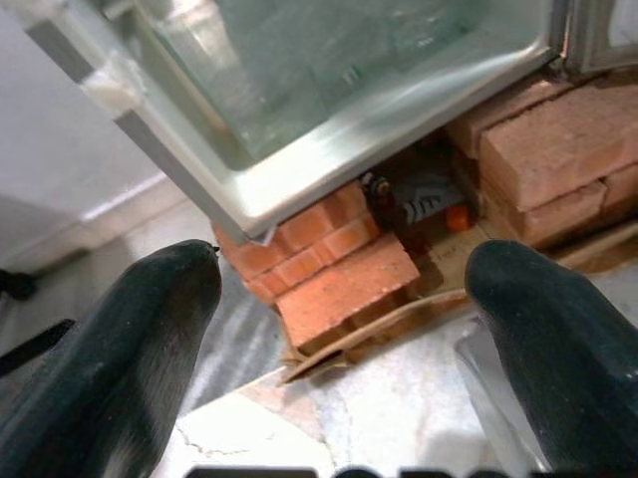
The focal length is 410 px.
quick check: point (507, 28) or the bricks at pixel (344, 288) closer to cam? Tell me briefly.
Weighing point (507, 28) against the bricks at pixel (344, 288) for camera distance, the nearer is point (507, 28).
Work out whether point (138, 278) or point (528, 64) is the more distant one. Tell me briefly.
Between point (138, 278) and point (528, 64), the object deeper in the scene is point (528, 64).
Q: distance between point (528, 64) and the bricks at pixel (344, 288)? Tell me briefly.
The 3D distance between point (528, 64) and the bricks at pixel (344, 288) comes to 34.9cm.
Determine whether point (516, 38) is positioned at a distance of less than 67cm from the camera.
yes
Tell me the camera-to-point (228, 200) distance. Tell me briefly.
The depth of point (228, 200) is 44.3cm.
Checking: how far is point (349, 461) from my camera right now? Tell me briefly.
Point (349, 461) lies at roughly 50.7cm from the camera.
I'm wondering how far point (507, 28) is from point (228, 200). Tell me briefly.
Between point (228, 200) and point (507, 28), the distance is 36.8cm.
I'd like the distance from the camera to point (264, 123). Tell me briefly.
The range from the camera to point (264, 123) is 48.2cm.
